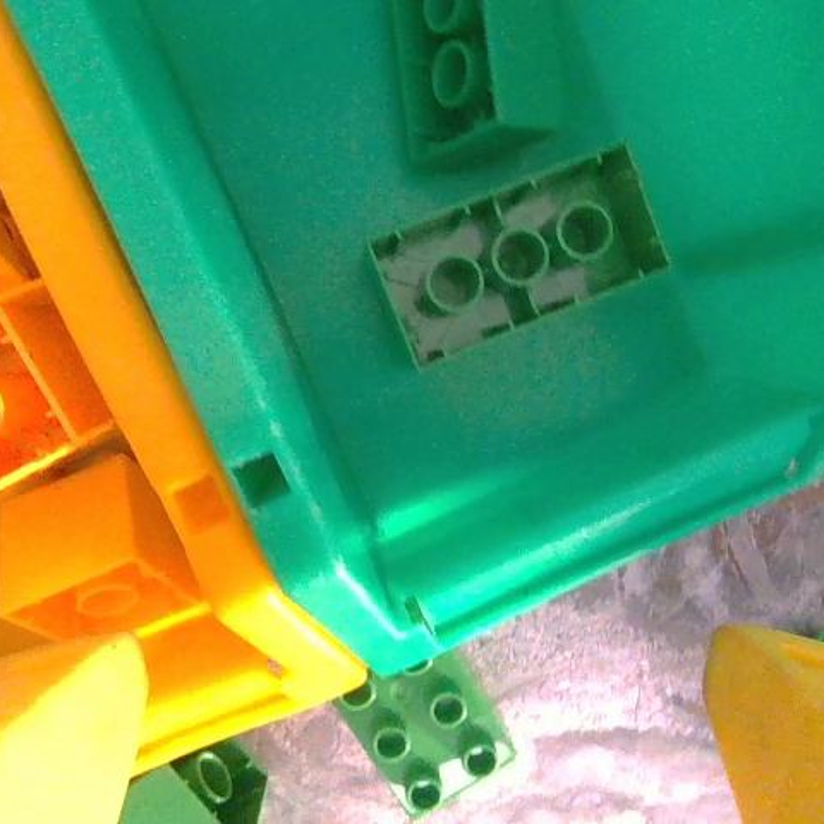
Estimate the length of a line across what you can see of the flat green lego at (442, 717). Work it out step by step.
Real size ≈ 3.1 cm
Endpoints: (373, 763), (482, 692)
Size in pixels = √((482 − 373)² + (763 − 692)²) = 130 px
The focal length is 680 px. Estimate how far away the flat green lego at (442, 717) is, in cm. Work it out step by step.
Depth = focal length × real size ÷ size in pixels = 680 × 3.1 ÷ 130 = 16.2 cm
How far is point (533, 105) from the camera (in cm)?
15.3
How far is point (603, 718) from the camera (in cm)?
19.0
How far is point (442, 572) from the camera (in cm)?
13.5
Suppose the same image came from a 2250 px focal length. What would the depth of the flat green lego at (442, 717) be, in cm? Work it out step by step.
Depth = focal length × real size ÷ size in pixels = 2250 × 3.1 ÷ 130 = 53.7 cm
